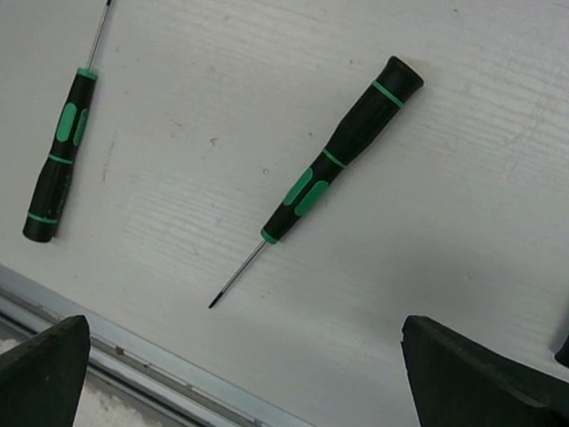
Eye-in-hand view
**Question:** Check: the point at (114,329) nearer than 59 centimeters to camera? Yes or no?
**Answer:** Yes.

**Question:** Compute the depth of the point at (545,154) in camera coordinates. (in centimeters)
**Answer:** Roughly 21.9 centimeters.

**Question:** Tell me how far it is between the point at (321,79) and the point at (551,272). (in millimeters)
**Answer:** Best guess: 129 millimeters.

